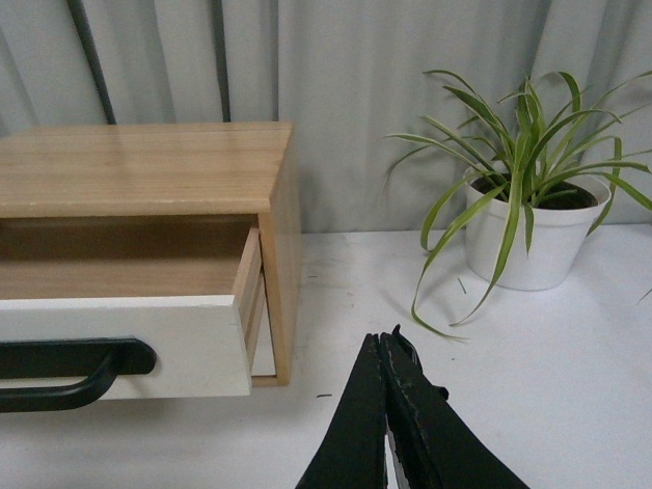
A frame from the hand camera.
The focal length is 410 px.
Q: What's the camera's distance to the drawer at (120, 347) in centimetres? A rough figure will do. Just the number.
A: 24
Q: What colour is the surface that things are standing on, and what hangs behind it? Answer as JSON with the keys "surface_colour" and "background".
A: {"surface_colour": "white", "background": "pale grey curtain"}
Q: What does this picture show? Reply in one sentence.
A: A black gripper reaches over a white surface with a partly open wooden drawer unit on the left and a potted green plant on the right, in front of a pale curtain.
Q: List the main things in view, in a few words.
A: Wooden drawer unit, potted plant, curtain, black gripper
Q: Of pixel (345, 195) and pixel (506, 137), which sits deeper in the scene?
A: pixel (345, 195)
